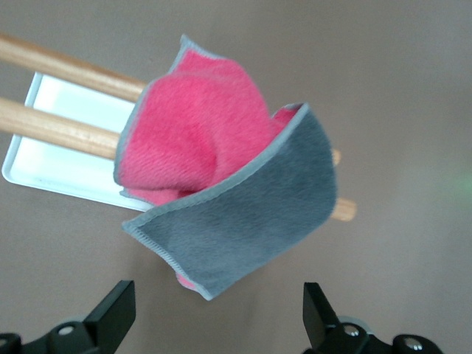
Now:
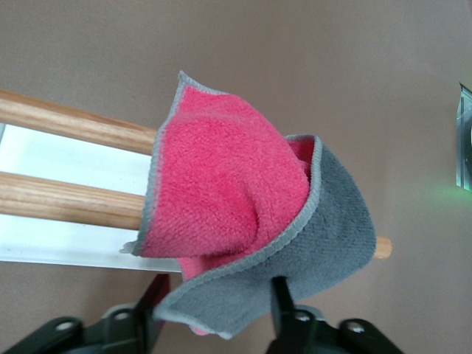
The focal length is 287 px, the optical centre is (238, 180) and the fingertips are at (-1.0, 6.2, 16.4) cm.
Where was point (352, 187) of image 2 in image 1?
[323, 150]
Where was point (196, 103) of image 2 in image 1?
[194, 65]
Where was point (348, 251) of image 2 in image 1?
[304, 203]
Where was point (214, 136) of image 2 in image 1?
[194, 91]
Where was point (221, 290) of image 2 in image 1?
[186, 226]
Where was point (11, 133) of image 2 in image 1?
[45, 85]
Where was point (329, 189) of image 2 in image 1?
[294, 146]
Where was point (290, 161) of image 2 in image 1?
[260, 118]
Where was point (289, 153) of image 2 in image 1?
[262, 112]
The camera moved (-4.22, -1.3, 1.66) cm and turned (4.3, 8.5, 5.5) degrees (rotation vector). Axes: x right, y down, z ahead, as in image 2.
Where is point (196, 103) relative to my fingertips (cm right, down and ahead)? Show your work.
Same point in image 1: (194, 65)
Lens distortion: small
With the camera's turn undone = (194, 65) rotated by (-4.3, -8.5, -5.5) degrees = (141, 92)
Parallax in x = 141 − 196 = -55 px
Pixels from centre = 141 − 238 = -97 px
Depth = (focal length × move right − pixels from centre × move ahead) ÷ parallax = (287 × (-4.22) − (-97) × 1.66) ÷ (-55) = (-1211.14 − (-161.02)) ÷ (-55) = -1050.12 ÷ (-55) = 19.1 cm
Right of the camera = (x − centre x) × depth ÷ focal length = (196 − 238) × 19.1 ÷ 287 = -2.8 cm
Down from the camera = (y − centre y) × depth ÷ focal length = (103 − 180) × 19.1 ÷ 287 = -5.1 cm
Offset = (right, down, depth) − fingertips = (-2.8, -5.1, 19.1) − (-1.0, 6.2, 16.4) = (-1.8, -11.3, 2.7) cm
Between the fingers? no
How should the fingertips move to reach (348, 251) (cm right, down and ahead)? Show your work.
Same point in image 1: (304, 203)
Lens distortion: small
With the camera's turn undone = (304, 203) rotated by (-4.3, -8.5, -5.5) degrees = (264, 220)
Parallax in x = 264 − 348 = -84 px
Pixels from centre = 264 − 238 = 26 px
Depth = (focal length × move right − pixels from centre × move ahead) ÷ parallax = (287 × (-4.22) − 26 × 1.66) ÷ (-84) = (-1211.14 − 43.16) ÷ (-84) = -1254.3 ÷ (-84) = 14.9 cm
Right of the camera = (x − centre x) × depth ÷ focal length = (348 − 238) × 14.9 ÷ 287 = 5.7 cm
Down from the camera = (y − centre y) × depth ÷ focal length = (251 − 180) × 14.9 ÷ 287 = 3.7 cm
Offset = (right, down, depth) − fingertips = (5.7, 3.7, 14.9) − (-1.0, 6.2, 16.4) = (6.7, -2.5, -1.5) cm
Between the fingers? no
